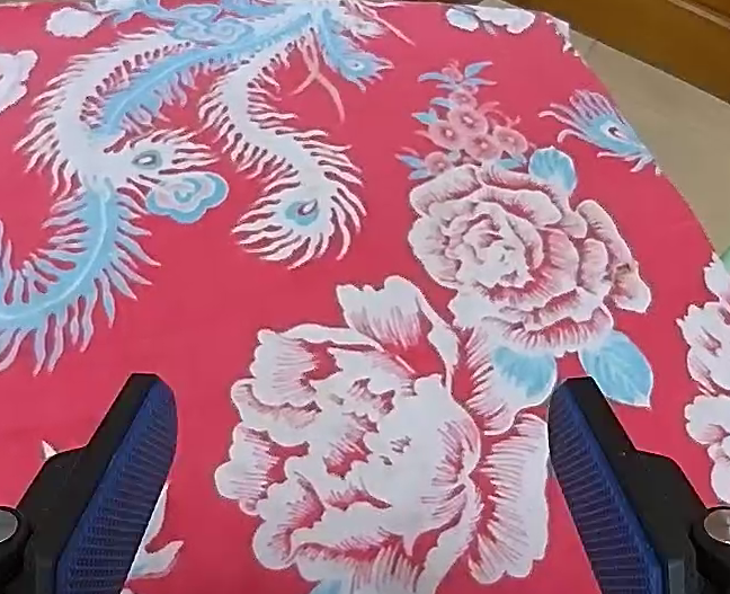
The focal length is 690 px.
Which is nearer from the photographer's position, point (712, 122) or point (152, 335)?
point (152, 335)

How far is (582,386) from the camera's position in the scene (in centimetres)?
11.4

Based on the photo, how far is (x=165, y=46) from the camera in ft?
1.267

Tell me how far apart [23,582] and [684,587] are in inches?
3.04

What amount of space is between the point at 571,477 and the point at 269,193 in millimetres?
239

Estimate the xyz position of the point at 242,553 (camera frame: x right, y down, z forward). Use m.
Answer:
(-0.039, 0.085, 0.215)

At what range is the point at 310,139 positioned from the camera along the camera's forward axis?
1.145 ft

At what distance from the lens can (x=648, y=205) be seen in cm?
35.4

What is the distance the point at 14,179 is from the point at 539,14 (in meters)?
0.384

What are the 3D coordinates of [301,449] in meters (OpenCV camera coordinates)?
(-0.022, 0.054, 0.243)

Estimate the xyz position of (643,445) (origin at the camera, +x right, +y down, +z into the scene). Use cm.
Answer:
(10.9, 6.1, 25.7)

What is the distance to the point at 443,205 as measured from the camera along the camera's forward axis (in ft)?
1.089

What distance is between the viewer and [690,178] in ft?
4.190

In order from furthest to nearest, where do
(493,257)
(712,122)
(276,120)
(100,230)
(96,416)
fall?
(712,122), (276,120), (493,257), (100,230), (96,416)

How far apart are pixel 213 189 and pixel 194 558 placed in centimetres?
17.2

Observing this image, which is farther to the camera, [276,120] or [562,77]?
[562,77]

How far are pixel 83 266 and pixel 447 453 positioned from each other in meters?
0.166

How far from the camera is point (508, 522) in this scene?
0.234m

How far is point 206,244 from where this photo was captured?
0.968ft

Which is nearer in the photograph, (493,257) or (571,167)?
(493,257)

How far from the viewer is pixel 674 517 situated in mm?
82

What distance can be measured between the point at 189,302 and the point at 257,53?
188mm

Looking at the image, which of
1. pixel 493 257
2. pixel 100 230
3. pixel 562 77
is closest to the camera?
pixel 100 230
